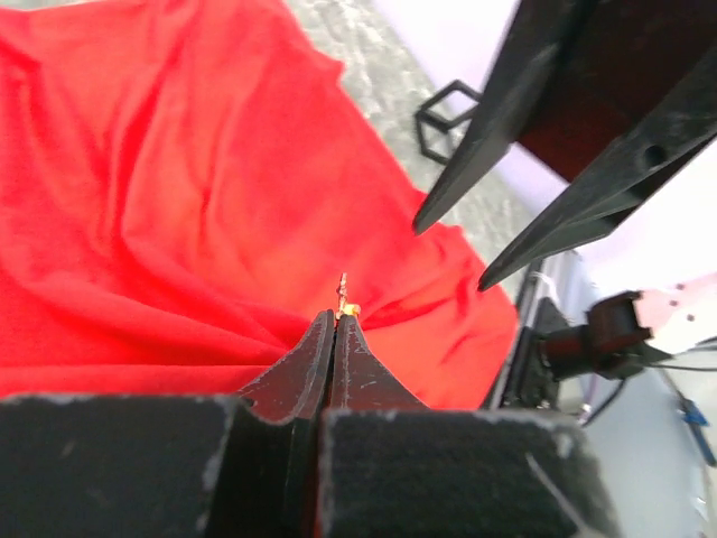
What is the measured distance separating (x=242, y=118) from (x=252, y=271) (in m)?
0.150

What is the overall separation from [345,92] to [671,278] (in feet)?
2.122

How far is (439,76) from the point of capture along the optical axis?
727mm

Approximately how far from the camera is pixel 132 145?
12.35 inches

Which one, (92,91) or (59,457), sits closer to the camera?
(59,457)

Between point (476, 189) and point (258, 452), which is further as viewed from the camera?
point (476, 189)

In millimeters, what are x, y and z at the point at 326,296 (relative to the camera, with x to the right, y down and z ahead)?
(-26, 21, 377)

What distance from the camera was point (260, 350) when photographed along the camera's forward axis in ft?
0.994

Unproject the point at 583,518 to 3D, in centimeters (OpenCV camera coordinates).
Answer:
(1.5, 1.6, 2.9)

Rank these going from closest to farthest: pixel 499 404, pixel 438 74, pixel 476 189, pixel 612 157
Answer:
1. pixel 612 157
2. pixel 499 404
3. pixel 476 189
4. pixel 438 74

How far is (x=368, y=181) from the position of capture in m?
0.486

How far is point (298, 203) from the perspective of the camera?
1.335ft

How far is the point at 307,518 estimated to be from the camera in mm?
67

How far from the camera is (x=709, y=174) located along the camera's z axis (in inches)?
25.22

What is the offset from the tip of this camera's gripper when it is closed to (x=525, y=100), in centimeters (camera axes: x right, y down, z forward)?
(7.6, -8.9, 3.1)

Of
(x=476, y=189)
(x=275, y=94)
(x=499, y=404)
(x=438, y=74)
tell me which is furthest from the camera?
(x=438, y=74)

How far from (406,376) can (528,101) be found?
0.918 feet

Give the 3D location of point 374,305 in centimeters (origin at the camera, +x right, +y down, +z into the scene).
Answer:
(1.6, 3.0, 39.6)

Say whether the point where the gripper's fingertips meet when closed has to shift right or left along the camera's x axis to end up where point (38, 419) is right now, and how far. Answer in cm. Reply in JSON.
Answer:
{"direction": "left", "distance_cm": 1.8}

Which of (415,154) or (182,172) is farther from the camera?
(415,154)

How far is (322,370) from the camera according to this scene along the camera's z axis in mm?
95

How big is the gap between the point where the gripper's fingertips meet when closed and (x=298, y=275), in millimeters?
227

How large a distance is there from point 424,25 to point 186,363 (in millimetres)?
649

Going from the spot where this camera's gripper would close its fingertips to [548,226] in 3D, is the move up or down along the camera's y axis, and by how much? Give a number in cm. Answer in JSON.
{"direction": "up", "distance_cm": 3.5}

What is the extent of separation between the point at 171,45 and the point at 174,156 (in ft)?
0.372

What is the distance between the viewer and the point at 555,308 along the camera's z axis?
0.659 meters

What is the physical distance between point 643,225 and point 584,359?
0.328 metres
